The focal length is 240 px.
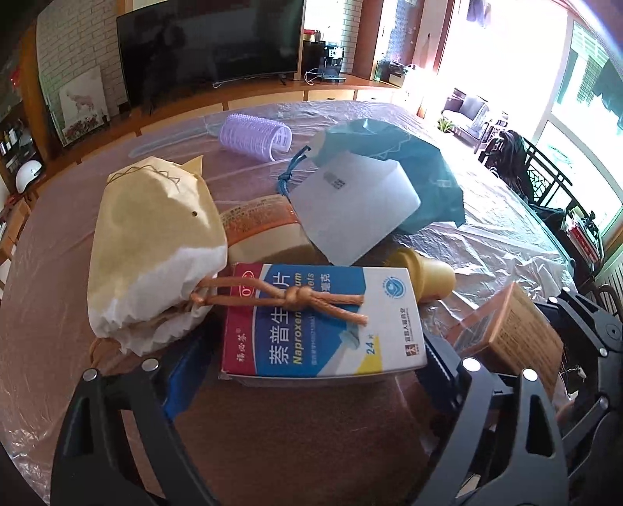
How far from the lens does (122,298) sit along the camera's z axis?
7.1 cm

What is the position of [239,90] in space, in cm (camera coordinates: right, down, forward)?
(-46.3, -109.9, 126.9)

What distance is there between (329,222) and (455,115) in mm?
3266

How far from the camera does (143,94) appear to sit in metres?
1.00

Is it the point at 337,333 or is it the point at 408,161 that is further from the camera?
the point at 408,161

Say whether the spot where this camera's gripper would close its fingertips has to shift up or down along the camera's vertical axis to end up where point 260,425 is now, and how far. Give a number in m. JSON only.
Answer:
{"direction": "down", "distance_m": 0.046}

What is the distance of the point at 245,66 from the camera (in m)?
1.24

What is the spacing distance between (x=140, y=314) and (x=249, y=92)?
5.238 ft

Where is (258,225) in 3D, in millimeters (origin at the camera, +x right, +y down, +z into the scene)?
(-23, -13, 105)

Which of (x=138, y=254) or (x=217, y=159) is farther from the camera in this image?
(x=217, y=159)

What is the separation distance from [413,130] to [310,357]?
1.233 ft

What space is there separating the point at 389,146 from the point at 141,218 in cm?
15.5

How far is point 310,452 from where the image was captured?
3.31 inches

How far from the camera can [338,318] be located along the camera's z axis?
80 mm

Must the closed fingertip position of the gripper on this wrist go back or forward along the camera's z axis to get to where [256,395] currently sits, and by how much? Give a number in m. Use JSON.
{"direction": "back", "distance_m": 0.031}

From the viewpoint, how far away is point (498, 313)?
0.08m

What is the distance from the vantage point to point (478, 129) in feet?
6.51

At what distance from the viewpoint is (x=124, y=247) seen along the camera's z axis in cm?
8.0

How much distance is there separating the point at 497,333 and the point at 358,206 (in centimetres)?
8.0

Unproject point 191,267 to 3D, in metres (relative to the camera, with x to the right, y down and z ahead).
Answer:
(-0.043, 0.005, 0.080)

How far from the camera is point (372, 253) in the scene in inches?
6.18

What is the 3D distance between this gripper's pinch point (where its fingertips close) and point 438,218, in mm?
103

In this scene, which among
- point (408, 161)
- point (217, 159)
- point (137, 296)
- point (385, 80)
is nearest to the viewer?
point (137, 296)

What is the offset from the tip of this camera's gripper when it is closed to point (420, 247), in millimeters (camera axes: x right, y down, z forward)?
(83, -40, 34)

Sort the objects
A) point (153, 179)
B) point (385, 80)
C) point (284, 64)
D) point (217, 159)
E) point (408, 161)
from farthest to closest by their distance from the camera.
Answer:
1. point (385, 80)
2. point (284, 64)
3. point (217, 159)
4. point (408, 161)
5. point (153, 179)

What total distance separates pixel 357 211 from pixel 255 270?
48mm

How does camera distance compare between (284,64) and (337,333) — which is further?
(284,64)
